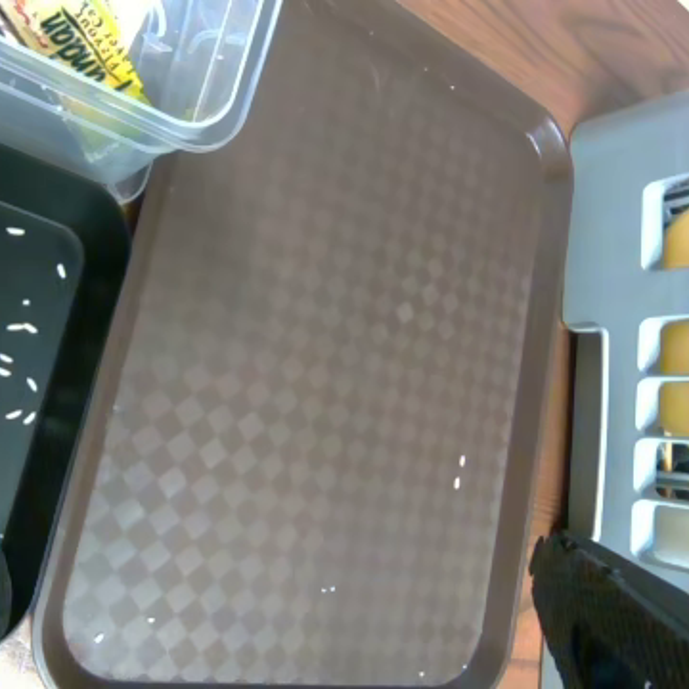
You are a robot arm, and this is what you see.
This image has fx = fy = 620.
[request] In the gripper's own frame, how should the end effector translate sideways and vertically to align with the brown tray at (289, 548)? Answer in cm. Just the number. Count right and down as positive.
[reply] 1, 17
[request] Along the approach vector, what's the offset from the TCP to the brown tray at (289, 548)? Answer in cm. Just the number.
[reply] 18
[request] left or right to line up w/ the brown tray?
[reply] right
